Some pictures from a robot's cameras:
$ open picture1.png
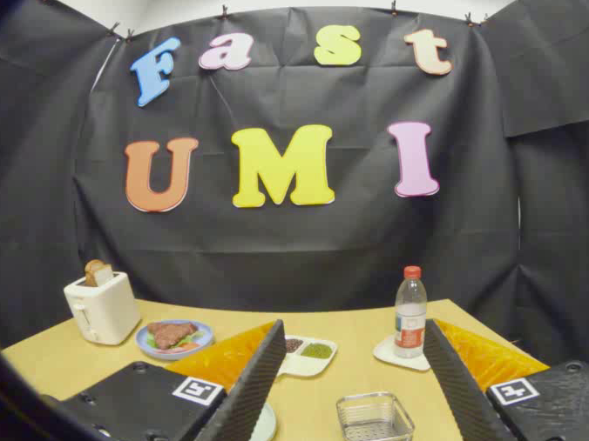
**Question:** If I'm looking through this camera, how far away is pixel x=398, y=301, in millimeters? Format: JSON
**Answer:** {"estimate_mm": 474}

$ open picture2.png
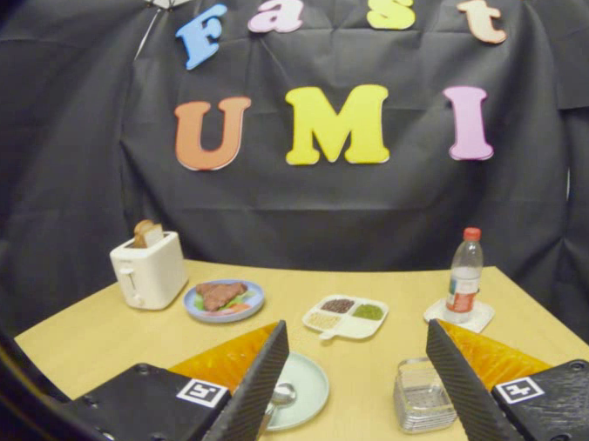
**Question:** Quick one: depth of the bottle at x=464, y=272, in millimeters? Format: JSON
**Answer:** {"estimate_mm": 436}

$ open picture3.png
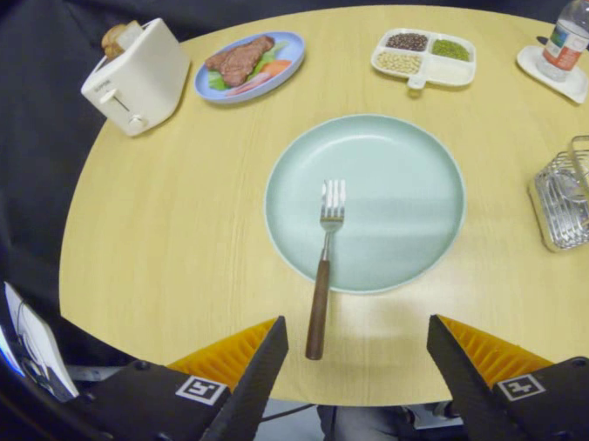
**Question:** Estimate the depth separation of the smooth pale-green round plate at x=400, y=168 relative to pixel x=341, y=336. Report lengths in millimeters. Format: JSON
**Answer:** {"estimate_mm": 37}

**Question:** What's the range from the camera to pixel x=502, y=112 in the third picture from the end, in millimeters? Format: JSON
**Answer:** {"estimate_mm": 808}

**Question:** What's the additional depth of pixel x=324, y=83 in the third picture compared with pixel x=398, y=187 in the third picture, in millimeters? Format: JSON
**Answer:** {"estimate_mm": 100}

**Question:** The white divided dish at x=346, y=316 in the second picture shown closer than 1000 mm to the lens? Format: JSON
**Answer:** {"estimate": true}

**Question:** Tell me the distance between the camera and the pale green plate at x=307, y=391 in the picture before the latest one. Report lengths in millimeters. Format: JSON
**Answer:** {"estimate_mm": 333}

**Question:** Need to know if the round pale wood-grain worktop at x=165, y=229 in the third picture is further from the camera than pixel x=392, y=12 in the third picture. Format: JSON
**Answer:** {"estimate": false}

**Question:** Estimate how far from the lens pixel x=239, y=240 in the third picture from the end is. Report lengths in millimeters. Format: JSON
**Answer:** {"estimate_mm": 976}

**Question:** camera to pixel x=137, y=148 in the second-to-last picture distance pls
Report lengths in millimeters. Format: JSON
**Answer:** {"estimate_mm": 1025}

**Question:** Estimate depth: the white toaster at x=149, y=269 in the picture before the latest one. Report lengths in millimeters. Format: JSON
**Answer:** {"estimate_mm": 564}

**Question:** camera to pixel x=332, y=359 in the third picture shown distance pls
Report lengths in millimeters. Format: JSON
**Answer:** {"estimate_mm": 234}

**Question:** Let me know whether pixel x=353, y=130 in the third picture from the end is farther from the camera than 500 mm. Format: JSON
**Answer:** {"estimate": true}

